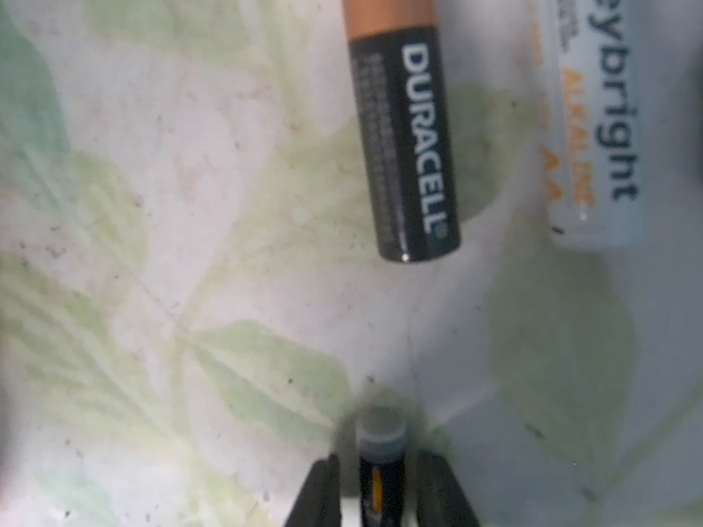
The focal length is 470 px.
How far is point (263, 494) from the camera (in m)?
0.102
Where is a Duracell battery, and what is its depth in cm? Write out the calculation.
Pixel: (423, 174)
Opposite edges: (354, 85), (442, 74)
Span in pixels = √((442 - 354)² + (85 - 74)²) = 89 px
Physical span ≈ 1.3 cm
Distance = focal length · physical span / span in pixels = 470 · 1.3 / 89 = 6.9 cm
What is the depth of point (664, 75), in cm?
7.2
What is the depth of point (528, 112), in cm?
7.6
